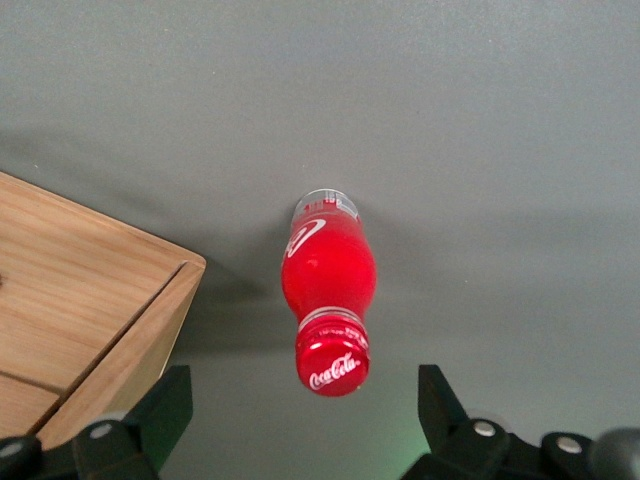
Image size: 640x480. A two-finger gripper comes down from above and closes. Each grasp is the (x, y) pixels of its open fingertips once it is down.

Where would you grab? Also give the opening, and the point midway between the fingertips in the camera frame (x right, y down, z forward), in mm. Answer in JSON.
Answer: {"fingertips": [[269, 317], [387, 304]], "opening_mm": 52, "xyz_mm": [2, 30, 166]}

